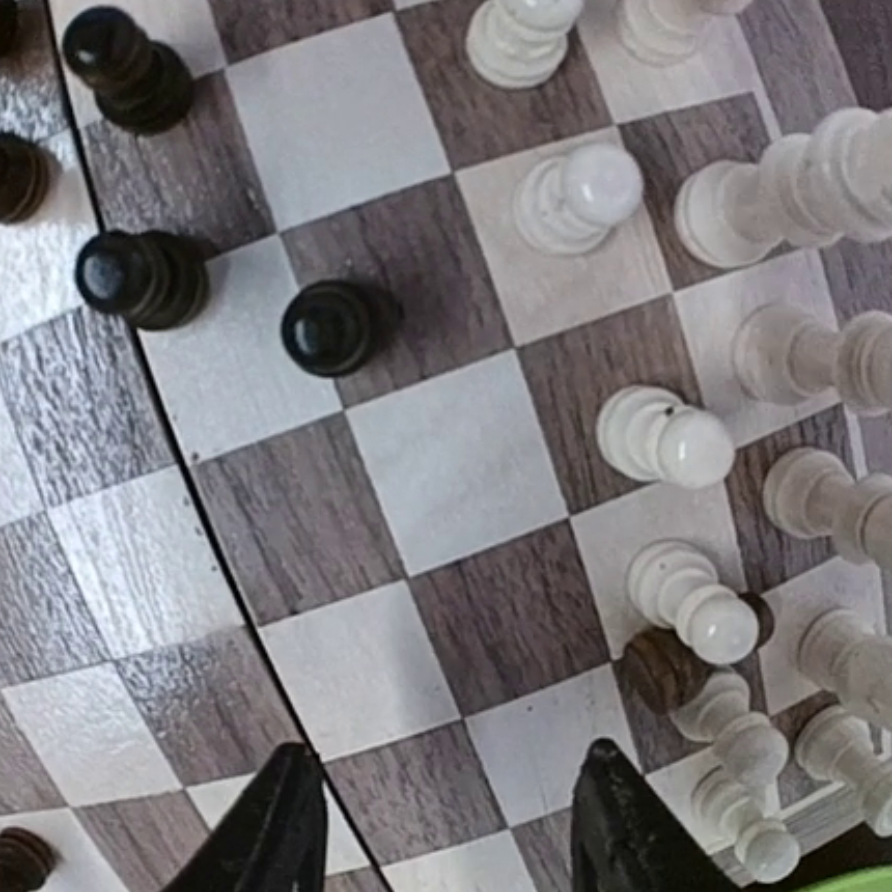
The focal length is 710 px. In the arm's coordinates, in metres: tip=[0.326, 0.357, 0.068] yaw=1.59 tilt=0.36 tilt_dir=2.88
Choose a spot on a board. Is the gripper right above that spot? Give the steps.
Board: pixel (119, 563)
Going straight down, the gripper lands at: (430, 688)
Offset right in the picture ≈ -0.055 m
Offset up in the picture ≈ 0.025 m
Picture right, in the arm's axes = (cos(yaw), sin(yaw)) = (cos(1.59), sin(1.59)) = (-0.019, 1.000)
Picture up, in the arm's axes = (-sin(yaw), cos(yaw)) = (-1.000, -0.019)
Move = offset right × picture right + offset up × picture up = -0.055 × (-0.019, 1.000) + 0.025 × (-1.000, -0.019) = (-0.024, -0.055) m
Target = tip + move = (0.326, 0.357) + (-0.024, -0.055) = (0.302, 0.302) m
Length of the move = √((-0.024)² + (-0.055)²) = 0.060 m
Lined up (within 0.02 m)? 0.060 ≥ 0.02, so no
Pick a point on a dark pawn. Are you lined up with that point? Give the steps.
Dark pawn: pixel (142, 86)
Going straight down, the gripper lands at: (430, 688)
Offset right in the picture ≈ -0.043 m
Offset up in the picture ≈ 0.101 m
Picture right, in the arm's axes = (cos(yaw), sin(yaw)) = (cos(1.59), sin(1.59)) = (-0.019, 1.000)
Picture up, in the arm's axes = (-sin(yaw), cos(yaw)) = (-1.000, -0.019)
Move = offset right × picture right + offset up × picture up = -0.043 × (-0.019, 1.000) + 0.101 × (-1.000, -0.019) = (-0.100, -0.045) m
Target = tip + move = (0.326, 0.357) + (-0.100, -0.045) = (0.226, 0.312) m
Length of the move = √((-0.100)² + (-0.045)²) = 0.110 m
Lined up (within 0.02 m)? 0.110 ≥ 0.02, so no
